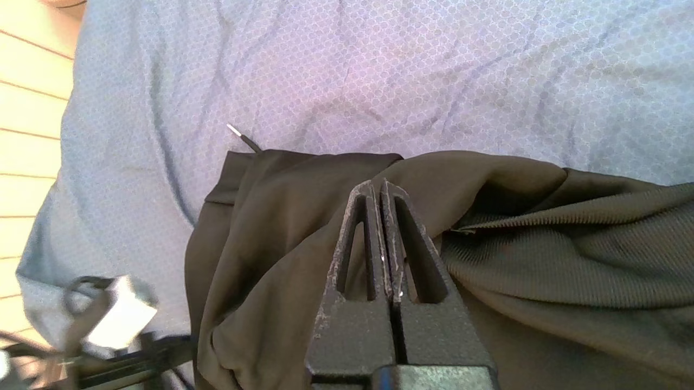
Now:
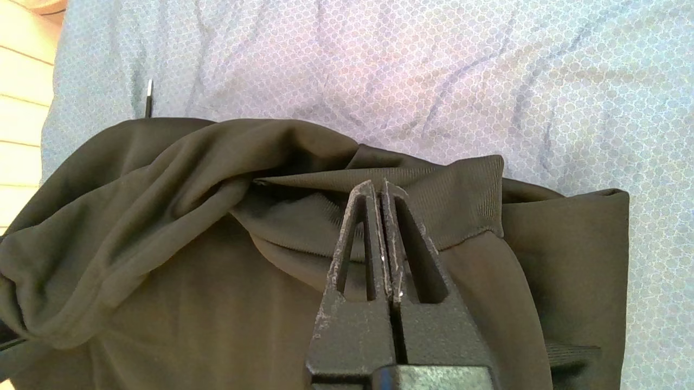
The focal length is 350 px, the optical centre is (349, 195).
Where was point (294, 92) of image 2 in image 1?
[314, 86]
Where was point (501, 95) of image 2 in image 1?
[524, 92]
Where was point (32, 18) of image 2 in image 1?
[47, 11]
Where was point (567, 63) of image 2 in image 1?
[594, 59]
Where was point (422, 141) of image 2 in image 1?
[442, 137]
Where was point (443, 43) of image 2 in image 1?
[466, 38]
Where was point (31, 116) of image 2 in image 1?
[47, 108]
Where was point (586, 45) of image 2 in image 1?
[614, 42]
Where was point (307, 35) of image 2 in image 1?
[328, 29]
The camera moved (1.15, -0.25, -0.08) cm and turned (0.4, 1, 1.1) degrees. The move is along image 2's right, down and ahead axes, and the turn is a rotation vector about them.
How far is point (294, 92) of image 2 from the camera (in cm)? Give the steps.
Same point in image 1: (314, 86)
Lens distortion: small
With the camera's turn undone = (314, 86) rotated by (-0.4, -1, -1.1) degrees = (306, 89)
Disparity in x = 306 - 294 = 12 px
Pixels from centre = 306 - 349 = -43 px
Depth = (focal length * move right - pixels from centre * move ahead) / disparity = (350 * 1.15 - (-43) * (-0.08)) / 12 = (402.5 - 3.44) / 12 = 399.06 / 12 = 33.3 cm
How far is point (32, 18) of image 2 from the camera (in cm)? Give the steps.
Same point in image 1: (47, 11)
Lens distortion: small
With the camera's turn undone = (47, 11) rotated by (-0.4, -1, -1.1) degrees = (34, 17)
Disparity in x = 34 - 32 = 2 px, too small to triangulate
Depth by eye ~ 105.2 cm
